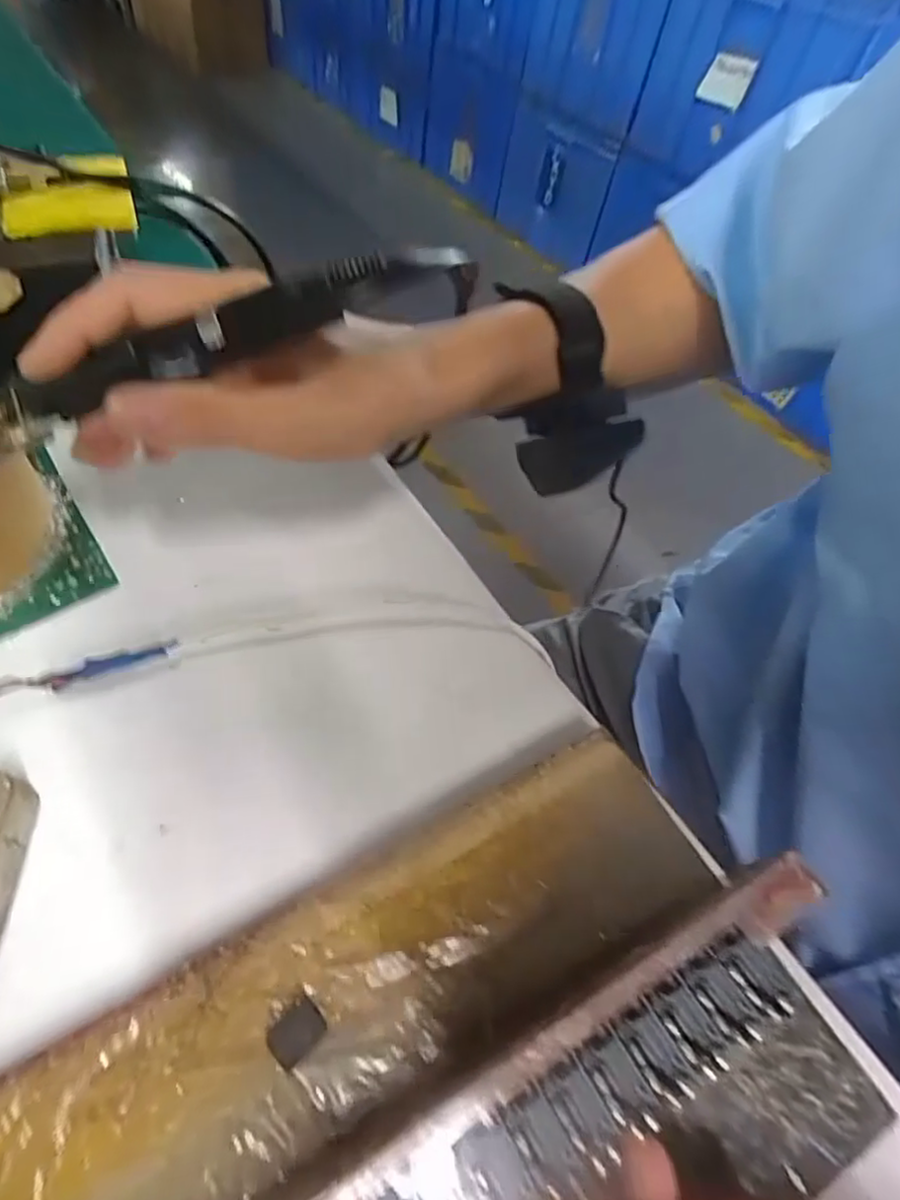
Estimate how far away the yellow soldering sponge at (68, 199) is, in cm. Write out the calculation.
Opposite edges: (0, 203), (131, 193)
Real span ≈ 7.0 cm
Span in pixels = sqrt((131 - 0)^2 + (203 - 193)^2) = 131 px
Focal length ≈ 620 px
Distance from the camera = focal length * real span / span in pixels = 620 * 7.0 / 131 = 33.1 cm
